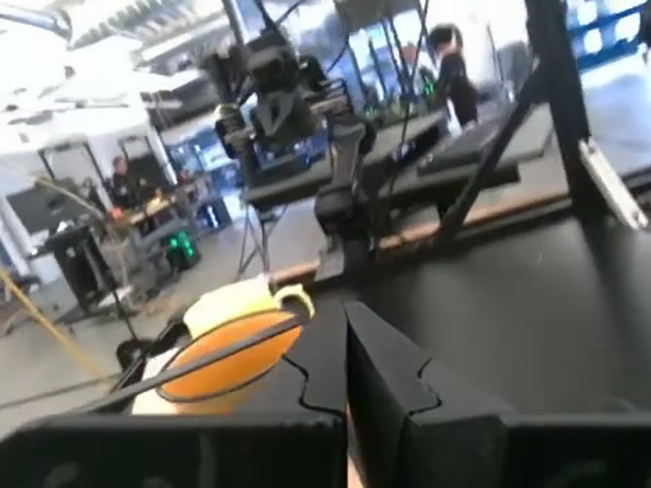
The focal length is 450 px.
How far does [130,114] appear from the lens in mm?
4656

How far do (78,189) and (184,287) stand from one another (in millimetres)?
1710

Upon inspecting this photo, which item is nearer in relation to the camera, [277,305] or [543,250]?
[277,305]

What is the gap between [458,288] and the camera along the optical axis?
0.590 metres

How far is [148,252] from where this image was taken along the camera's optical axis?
4.176m

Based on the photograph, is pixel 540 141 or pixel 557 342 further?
pixel 540 141

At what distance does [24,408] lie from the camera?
9.361 ft

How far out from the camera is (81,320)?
4.280 metres

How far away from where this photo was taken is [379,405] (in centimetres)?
7.4

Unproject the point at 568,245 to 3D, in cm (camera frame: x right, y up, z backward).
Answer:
(31.5, -0.2, -60.0)

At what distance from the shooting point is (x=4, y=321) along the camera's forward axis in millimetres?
4696

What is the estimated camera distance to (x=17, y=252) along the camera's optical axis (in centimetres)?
441.2

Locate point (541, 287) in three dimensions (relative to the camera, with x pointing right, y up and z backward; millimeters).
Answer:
(246, -49, -525)

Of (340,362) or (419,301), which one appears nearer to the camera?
(340,362)

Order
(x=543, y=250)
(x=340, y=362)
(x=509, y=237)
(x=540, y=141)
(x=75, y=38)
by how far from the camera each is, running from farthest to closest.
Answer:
(x=75, y=38) → (x=540, y=141) → (x=509, y=237) → (x=543, y=250) → (x=340, y=362)

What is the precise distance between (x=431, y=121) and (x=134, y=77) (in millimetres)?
4259

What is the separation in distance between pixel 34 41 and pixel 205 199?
7.460 ft

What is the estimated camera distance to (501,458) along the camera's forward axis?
3.8cm

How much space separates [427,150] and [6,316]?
515.1 centimetres

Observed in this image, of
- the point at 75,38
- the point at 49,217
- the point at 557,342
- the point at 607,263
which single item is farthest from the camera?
the point at 75,38

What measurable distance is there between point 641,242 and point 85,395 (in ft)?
9.943

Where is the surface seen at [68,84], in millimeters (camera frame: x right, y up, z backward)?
(-2622, 1633, -4441)

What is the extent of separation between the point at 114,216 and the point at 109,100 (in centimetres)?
132.4
